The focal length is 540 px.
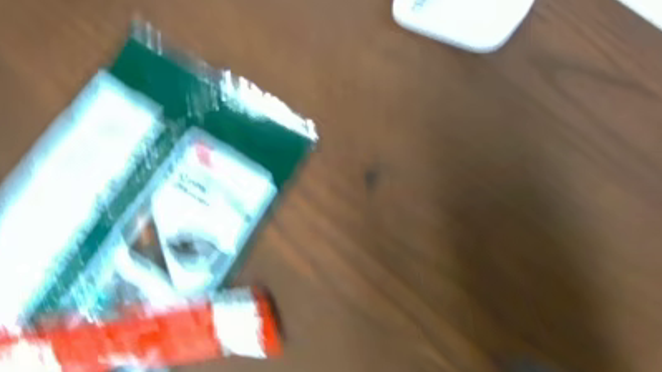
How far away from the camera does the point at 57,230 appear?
297 millimetres

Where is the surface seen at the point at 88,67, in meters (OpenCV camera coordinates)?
(-0.157, -0.077, 0.345)

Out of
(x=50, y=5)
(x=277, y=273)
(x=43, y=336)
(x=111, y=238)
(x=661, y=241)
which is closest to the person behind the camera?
(x=43, y=336)

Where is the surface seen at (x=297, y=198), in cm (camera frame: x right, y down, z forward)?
(-2.2, 0.8, 34.9)

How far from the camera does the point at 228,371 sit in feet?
0.999

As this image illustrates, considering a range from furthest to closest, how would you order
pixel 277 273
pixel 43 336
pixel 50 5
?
1. pixel 50 5
2. pixel 277 273
3. pixel 43 336

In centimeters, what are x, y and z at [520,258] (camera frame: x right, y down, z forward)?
(12.9, 5.0, 37.1)

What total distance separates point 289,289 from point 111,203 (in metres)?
0.117

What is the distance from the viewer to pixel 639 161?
42.2 centimetres

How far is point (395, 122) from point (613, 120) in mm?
179

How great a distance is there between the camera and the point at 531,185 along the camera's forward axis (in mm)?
393

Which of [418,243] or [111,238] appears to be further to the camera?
[418,243]

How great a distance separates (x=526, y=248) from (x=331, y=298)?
144mm

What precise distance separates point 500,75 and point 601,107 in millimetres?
86

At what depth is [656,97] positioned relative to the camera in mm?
447

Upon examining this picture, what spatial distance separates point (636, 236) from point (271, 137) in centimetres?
27.4

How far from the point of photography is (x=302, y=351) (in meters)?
0.318

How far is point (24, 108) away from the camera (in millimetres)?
326

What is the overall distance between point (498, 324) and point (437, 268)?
0.177ft

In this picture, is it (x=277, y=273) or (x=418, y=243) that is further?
(x=418, y=243)

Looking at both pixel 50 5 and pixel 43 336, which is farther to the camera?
pixel 50 5

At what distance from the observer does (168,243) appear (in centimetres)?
30.8

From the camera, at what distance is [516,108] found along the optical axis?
41.1 centimetres
